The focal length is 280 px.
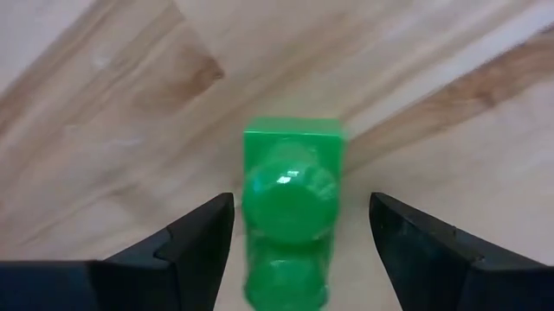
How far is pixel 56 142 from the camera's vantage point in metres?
0.116

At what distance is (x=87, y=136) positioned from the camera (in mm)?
114

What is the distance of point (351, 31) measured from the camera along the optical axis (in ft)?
0.306

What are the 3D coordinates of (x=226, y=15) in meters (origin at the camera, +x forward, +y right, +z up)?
(0.094, -0.018, 0.048)

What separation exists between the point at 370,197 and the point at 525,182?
6.3cm

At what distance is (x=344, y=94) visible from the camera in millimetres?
101

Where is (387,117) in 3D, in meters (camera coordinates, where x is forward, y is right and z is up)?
(0.103, 0.040, 0.015)

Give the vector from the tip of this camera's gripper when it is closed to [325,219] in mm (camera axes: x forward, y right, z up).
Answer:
(-31, 3, 2)

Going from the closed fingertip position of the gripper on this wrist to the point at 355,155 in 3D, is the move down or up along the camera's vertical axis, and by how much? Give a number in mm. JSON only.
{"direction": "up", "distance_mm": 20}

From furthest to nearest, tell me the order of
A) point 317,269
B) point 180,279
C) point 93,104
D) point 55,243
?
1. point 55,243
2. point 93,104
3. point 317,269
4. point 180,279

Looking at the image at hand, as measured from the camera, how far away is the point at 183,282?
62 mm

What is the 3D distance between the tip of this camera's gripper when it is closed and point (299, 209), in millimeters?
33

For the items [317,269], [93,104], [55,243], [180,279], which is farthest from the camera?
[55,243]

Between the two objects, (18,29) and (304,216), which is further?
(18,29)

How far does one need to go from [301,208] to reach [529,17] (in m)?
0.095

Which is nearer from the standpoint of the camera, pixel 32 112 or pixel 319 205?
pixel 319 205

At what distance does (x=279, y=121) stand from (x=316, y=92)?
0.017m

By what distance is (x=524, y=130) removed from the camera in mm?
102

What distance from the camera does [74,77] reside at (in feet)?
0.344

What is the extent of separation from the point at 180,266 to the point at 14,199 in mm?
123

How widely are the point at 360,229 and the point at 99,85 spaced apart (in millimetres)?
121

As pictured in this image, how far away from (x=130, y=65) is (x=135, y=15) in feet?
0.056

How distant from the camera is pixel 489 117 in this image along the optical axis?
0.331 ft

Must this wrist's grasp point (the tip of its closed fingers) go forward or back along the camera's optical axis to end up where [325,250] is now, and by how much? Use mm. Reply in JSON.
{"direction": "back", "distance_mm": 18}

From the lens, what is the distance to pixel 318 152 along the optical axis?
0.289ft

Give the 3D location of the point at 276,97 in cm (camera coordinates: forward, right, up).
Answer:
(10.3, -0.1, 2.2)

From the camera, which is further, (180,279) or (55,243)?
(55,243)
